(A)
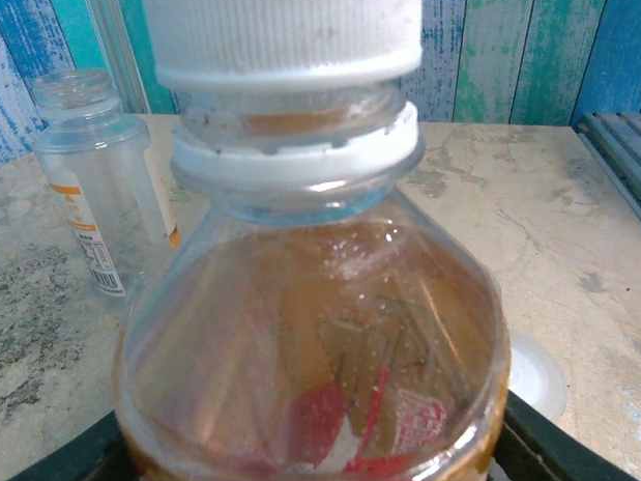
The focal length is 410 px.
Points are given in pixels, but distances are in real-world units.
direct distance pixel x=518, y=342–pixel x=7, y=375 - 296 millimeters
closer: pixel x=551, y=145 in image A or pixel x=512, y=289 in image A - Pixel x=512, y=289 in image A
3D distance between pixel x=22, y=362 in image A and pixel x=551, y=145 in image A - 539 millimeters
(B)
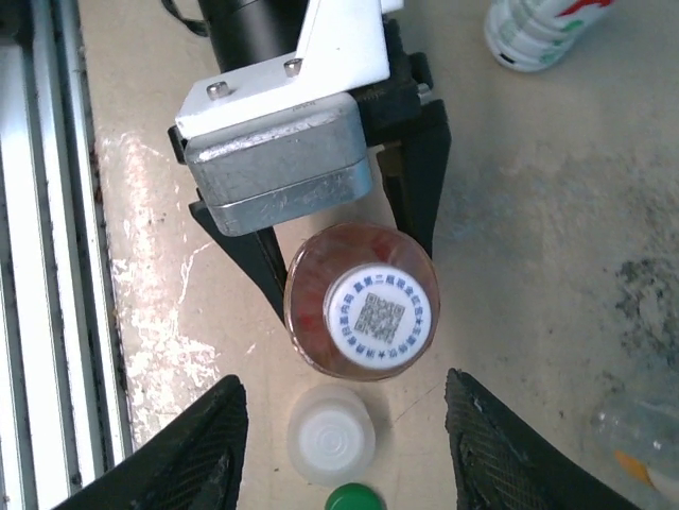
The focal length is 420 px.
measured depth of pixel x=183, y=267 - 298 millimeters
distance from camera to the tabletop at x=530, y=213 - 319 millimeters
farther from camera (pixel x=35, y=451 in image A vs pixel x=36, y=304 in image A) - Pixel x=36, y=304 in image A
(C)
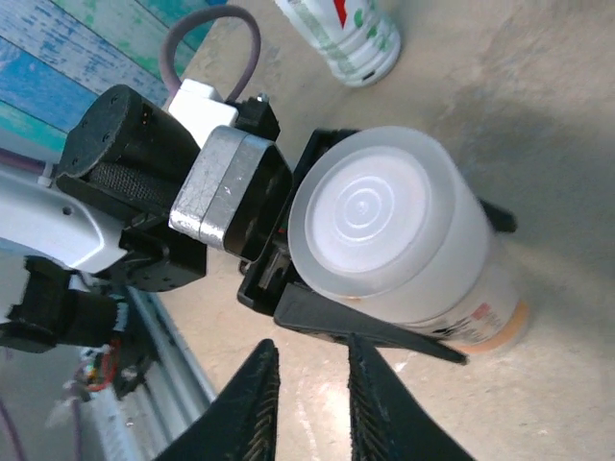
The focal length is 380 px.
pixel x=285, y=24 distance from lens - 481 millimeters
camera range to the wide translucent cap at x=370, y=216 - 110 millimeters
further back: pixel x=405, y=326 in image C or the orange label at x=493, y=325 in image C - The orange label at x=493, y=325 in image C
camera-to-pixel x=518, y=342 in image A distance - 230 millimeters
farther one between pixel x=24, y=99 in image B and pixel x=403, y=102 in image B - Pixel x=24, y=99 in image B
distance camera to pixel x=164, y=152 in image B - 303 millimeters
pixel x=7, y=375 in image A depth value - 232 millimeters
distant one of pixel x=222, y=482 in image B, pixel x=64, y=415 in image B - Pixel x=64, y=415 in image B
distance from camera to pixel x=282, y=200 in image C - 159 millimeters
